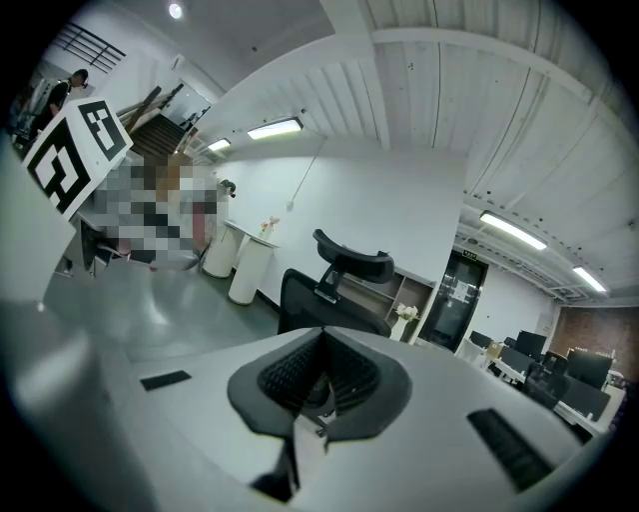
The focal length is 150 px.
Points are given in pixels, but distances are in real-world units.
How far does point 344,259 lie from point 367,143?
2.024m

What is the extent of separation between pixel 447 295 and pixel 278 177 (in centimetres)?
464.1

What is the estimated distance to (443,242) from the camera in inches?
45.90

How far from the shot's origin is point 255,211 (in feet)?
7.453

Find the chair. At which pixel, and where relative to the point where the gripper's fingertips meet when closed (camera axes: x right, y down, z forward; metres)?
[333,285], offset (0.047, 0.050, 0.394)

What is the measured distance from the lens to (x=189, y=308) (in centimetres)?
99.5

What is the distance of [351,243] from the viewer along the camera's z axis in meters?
1.522

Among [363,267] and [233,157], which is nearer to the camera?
[363,267]

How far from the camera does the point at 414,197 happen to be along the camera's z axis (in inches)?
53.42

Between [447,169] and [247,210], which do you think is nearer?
[447,169]

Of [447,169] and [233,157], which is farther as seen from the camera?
[233,157]

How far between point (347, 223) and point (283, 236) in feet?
2.795

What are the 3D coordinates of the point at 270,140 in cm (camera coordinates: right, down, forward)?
(-109.5, -240.3, 264.1)

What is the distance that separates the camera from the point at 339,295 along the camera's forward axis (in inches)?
20.20

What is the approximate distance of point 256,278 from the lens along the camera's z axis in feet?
5.166

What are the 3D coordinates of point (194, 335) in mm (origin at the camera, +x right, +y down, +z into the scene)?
(-891, 562, 790)

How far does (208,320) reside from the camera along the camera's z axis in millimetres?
1013

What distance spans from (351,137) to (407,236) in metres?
1.687
